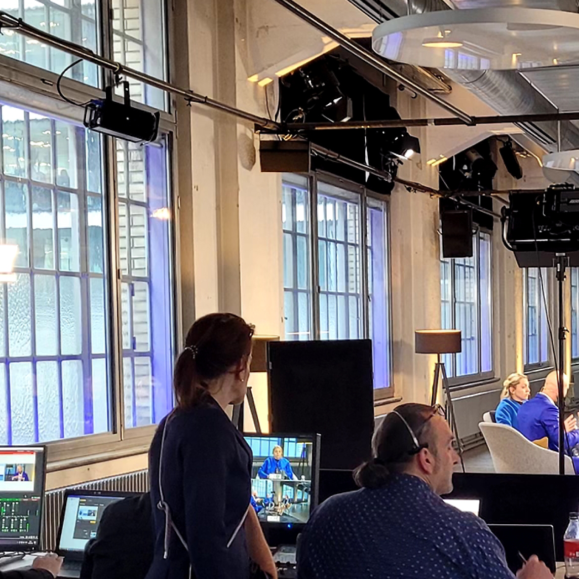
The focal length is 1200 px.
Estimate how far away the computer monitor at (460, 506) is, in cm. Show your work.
Endpoints: (444, 499), (479, 511)
True span ≈ 15.3 cm
Span in pixels = sqrt((479 - 444)^2 + (511 - 499)^2) = 37 px
Distance from the camera = focal length * true span / span in pixels = 1200 * 15.3 / 37 = 496.2 cm
